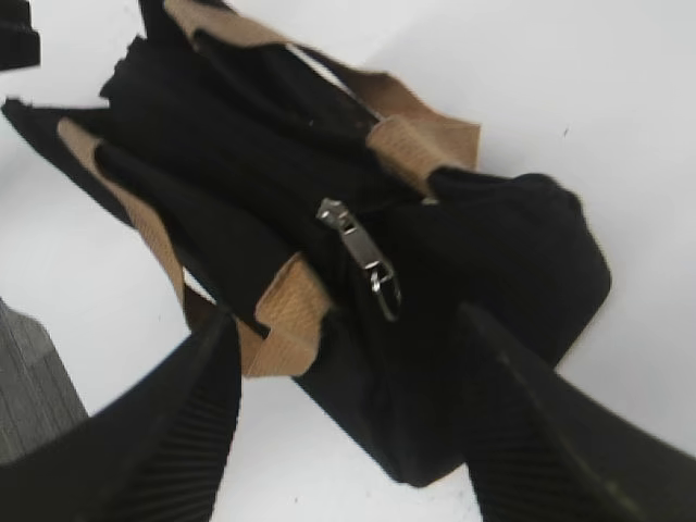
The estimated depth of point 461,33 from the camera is 0.380 m.
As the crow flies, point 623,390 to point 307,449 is 0.190 m.
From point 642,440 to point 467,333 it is 0.038 m.
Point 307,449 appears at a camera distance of 0.343 m.
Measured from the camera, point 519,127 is 0.347 m away.
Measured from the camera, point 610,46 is 0.340 m away.
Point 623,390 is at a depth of 0.292 m.
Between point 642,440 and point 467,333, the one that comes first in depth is point 642,440.
